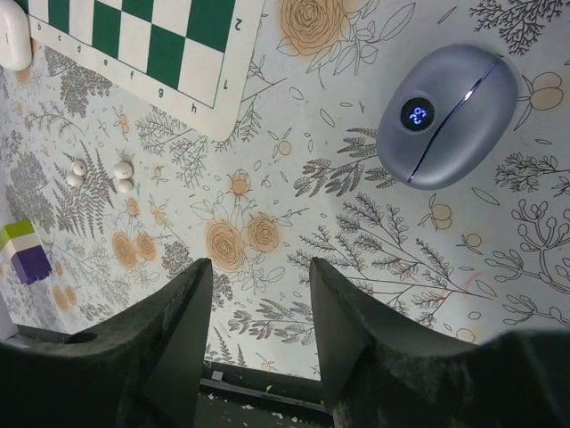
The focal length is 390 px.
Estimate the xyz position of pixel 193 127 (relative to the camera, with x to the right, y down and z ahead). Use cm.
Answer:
(-6.8, -6.3, 28.1)

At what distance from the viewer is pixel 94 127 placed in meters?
0.356

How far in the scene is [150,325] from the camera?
0.080 metres

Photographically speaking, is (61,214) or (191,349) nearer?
(191,349)

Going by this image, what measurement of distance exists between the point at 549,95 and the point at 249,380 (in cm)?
28.9

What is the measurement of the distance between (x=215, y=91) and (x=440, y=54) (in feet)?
0.485

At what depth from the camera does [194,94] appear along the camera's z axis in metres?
0.271

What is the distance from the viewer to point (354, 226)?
23.1 centimetres

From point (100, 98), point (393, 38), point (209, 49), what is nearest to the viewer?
point (393, 38)

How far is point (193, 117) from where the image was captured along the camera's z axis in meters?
0.278

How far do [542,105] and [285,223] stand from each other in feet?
0.494

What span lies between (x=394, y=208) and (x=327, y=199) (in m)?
0.041

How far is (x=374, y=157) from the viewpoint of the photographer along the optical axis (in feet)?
0.699

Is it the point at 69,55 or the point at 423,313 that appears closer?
the point at 423,313

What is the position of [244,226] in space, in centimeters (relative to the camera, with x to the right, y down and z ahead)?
(-3.0, 0.9, 28.0)

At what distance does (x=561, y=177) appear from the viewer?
0.557 ft

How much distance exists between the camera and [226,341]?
1.079ft

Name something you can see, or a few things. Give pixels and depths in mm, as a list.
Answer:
- floral tabletop (504, 267): 192 mm
- earbuds (121, 169): 328 mm
- lit display (417, 114): 170 mm
